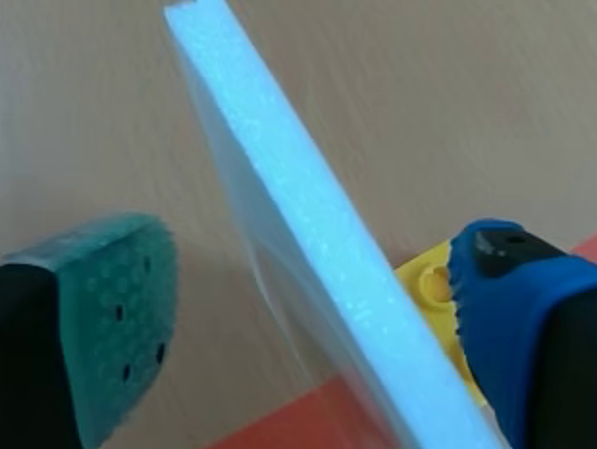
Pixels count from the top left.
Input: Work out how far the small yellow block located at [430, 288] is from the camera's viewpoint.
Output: Estimated at 161 mm.
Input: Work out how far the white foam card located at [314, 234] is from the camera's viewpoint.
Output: Estimated at 75 mm.
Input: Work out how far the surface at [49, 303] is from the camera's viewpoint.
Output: Estimated at 111 mm.
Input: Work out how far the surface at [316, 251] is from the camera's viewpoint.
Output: Estimated at 75 mm.
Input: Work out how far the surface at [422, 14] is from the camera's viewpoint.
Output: Estimated at 181 mm.
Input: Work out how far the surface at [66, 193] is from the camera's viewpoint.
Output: Estimated at 177 mm.
